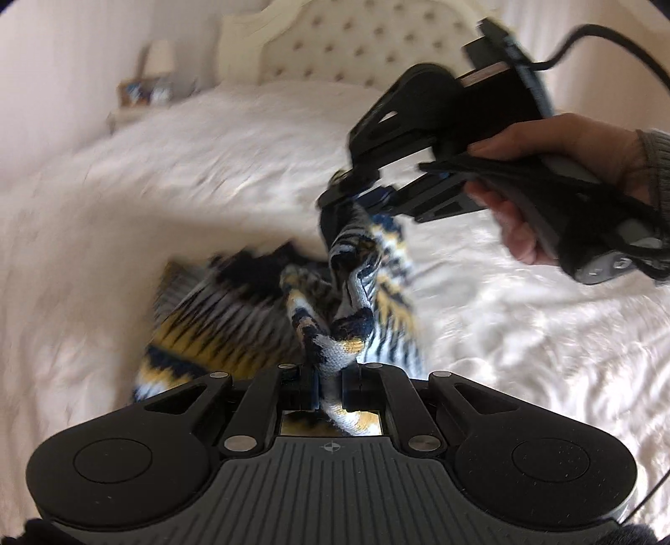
deeper object, the point at (220, 486) vs the point at (531, 149): point at (531, 149)
spatial distance the point at (364, 375) to the point at (119, 259) (cm): 38.5
farther target (the point at (364, 375), the point at (165, 149)): point at (165, 149)
the point at (415, 30) camera range (cm): 119.5
the point at (119, 259) camera distance (cm): 34.5
estimated depth of the point at (181, 157) (cm): 61.9
distance from the point at (220, 486) to the point at (165, 149) (cm): 80.0
